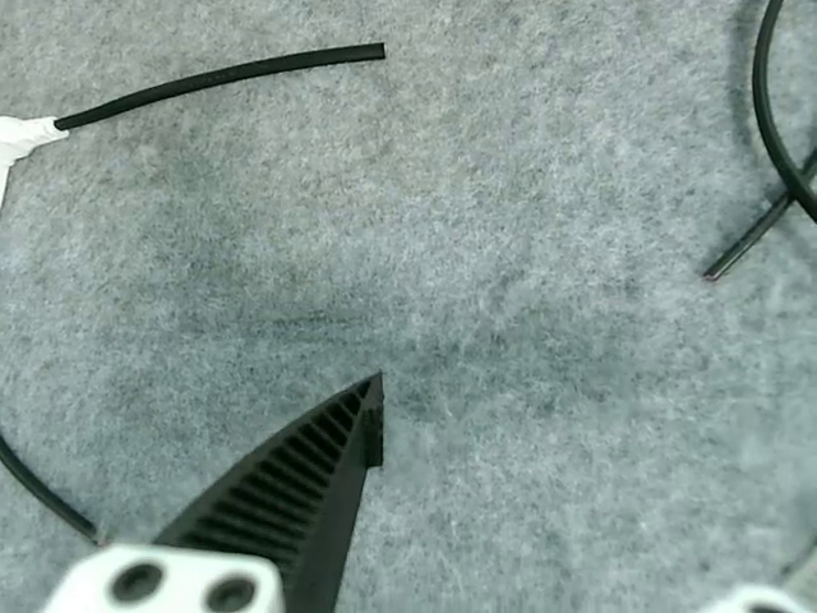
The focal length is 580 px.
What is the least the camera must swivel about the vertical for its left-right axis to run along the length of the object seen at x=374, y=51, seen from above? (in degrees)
7
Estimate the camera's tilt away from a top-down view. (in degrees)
20
